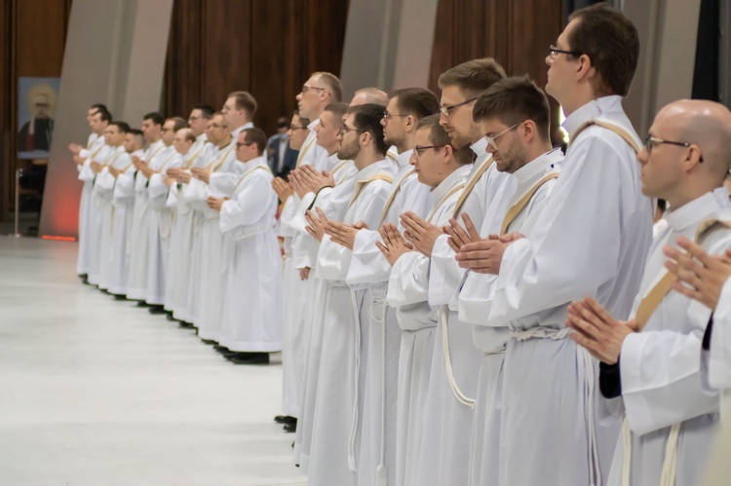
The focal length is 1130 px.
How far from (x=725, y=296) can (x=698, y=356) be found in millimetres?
204

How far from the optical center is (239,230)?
10.0 meters

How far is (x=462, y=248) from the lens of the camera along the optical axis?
3639 millimetres

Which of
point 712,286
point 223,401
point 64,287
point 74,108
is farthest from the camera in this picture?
point 74,108

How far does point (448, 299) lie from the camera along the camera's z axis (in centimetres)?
414

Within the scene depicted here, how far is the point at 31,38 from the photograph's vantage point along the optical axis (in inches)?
892

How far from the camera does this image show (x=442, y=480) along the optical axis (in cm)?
410

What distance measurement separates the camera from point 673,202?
299 cm

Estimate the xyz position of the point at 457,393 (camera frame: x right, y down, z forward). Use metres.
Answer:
(0.33, 0.55, 4.08)

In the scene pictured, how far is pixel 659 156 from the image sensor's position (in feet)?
9.73

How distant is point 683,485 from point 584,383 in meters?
0.68

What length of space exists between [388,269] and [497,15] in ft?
53.6

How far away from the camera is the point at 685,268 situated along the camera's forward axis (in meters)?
2.74

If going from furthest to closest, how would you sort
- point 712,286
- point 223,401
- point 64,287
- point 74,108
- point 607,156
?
1. point 74,108
2. point 64,287
3. point 223,401
4. point 607,156
5. point 712,286

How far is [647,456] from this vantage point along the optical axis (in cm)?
296

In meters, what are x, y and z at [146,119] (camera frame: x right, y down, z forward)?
(-2.81, -1.59, 14.45)

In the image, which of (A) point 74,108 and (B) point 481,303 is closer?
(B) point 481,303

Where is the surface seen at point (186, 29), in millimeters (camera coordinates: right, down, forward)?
(-3420, -4081, 21516)

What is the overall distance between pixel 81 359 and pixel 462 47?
12664 millimetres

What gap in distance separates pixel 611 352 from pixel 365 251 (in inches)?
92.1

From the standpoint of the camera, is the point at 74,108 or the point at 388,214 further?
the point at 74,108

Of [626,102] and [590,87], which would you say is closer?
[590,87]

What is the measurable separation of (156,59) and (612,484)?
1632cm
